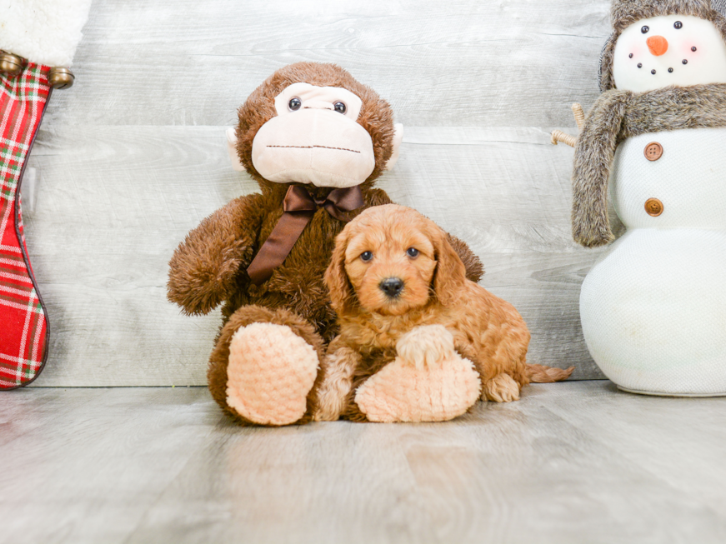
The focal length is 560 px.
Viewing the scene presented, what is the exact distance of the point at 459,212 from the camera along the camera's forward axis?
119cm

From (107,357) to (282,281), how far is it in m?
0.49

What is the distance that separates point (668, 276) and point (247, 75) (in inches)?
35.0

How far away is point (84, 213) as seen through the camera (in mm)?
1161

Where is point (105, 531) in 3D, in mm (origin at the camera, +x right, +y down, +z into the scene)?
(-225, 227, 485)

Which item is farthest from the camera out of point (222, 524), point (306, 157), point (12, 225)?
point (12, 225)

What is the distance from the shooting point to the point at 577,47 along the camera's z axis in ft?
4.07

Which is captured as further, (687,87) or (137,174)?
(137,174)

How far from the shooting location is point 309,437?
754 millimetres

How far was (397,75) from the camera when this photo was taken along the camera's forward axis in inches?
47.3

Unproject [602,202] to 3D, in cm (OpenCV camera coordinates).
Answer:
(41, -12, 99)

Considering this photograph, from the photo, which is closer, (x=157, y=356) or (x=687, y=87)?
(x=687, y=87)

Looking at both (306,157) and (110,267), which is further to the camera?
(110,267)

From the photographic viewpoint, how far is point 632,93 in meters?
1.02

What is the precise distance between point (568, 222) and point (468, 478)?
775 millimetres

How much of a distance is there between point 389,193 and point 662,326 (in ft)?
1.84

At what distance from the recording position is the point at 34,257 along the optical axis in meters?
1.15

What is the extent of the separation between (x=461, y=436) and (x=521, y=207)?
615 mm

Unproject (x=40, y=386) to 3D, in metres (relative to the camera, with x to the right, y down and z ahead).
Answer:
(-0.66, 0.24, 1.14)

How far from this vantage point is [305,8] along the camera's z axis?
120 centimetres

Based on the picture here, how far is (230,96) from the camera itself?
46.4 inches

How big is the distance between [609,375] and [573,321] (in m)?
0.21

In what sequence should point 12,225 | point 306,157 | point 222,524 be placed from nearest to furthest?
point 222,524 → point 306,157 → point 12,225
